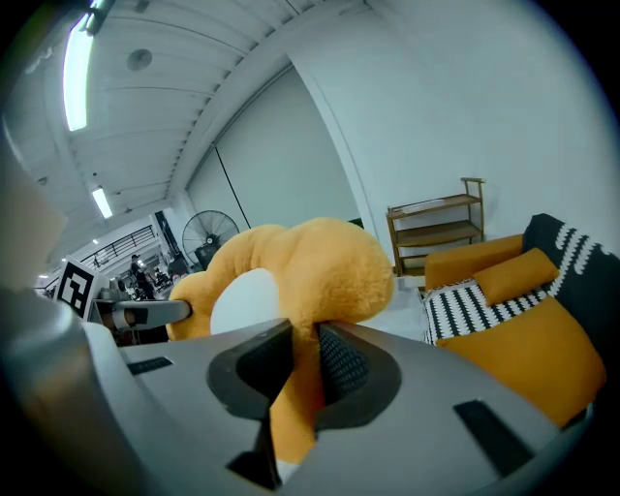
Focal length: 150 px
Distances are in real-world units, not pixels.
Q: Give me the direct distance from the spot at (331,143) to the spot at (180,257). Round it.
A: roughly 5.0 m
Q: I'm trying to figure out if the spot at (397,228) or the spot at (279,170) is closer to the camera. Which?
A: the spot at (397,228)
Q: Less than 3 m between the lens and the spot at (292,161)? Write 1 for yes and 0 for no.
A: 1
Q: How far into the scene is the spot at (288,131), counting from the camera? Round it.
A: roughly 1.4 m
